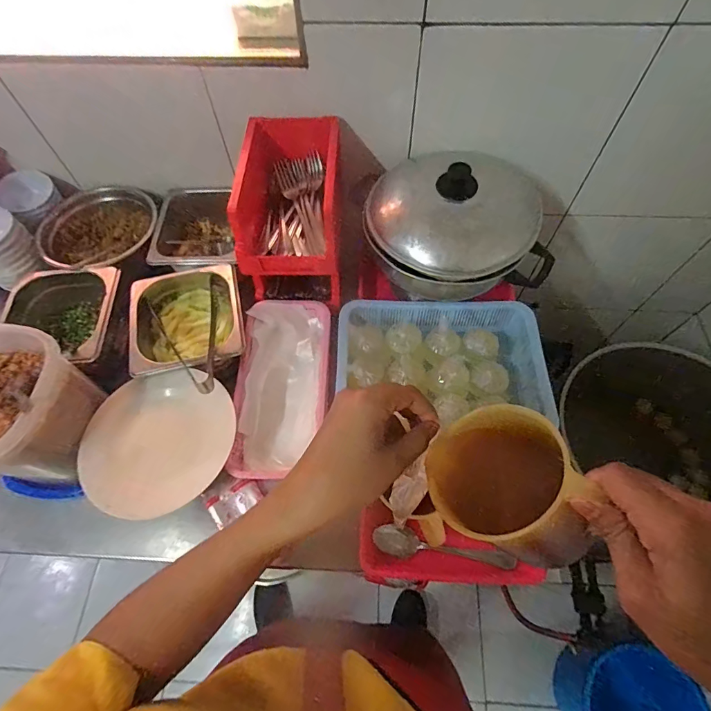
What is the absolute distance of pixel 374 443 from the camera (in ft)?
0.93

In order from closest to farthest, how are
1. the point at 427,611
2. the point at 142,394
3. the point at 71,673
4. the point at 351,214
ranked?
the point at 71,673
the point at 142,394
the point at 351,214
the point at 427,611

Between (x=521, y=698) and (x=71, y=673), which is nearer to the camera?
(x=71, y=673)

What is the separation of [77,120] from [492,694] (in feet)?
5.37

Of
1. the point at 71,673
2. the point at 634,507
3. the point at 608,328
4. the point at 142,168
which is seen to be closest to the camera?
the point at 634,507

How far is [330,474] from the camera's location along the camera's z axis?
27.7cm

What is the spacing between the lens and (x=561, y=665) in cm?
104.9

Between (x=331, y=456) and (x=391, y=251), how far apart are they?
14.35 inches

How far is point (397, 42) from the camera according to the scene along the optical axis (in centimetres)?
73.8

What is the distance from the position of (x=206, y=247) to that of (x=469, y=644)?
4.183 ft

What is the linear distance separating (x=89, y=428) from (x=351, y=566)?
1.297ft

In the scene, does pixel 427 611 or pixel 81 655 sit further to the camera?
pixel 427 611

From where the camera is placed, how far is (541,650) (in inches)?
43.13

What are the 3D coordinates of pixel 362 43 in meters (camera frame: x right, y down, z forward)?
(0.012, -0.556, 0.724)

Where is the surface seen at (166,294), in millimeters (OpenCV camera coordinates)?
(-309, -99, 663)

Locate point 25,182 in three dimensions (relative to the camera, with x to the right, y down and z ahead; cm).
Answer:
(-58.2, -30.6, 71.6)

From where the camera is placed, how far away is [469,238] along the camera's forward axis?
53.5cm

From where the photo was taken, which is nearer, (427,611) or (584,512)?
(584,512)

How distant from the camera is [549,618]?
3.423 ft

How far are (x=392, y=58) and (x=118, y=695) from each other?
95.0cm

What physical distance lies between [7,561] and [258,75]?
61.62 inches

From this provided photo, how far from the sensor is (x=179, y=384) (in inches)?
21.97

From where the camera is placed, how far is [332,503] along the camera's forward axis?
0.28 m
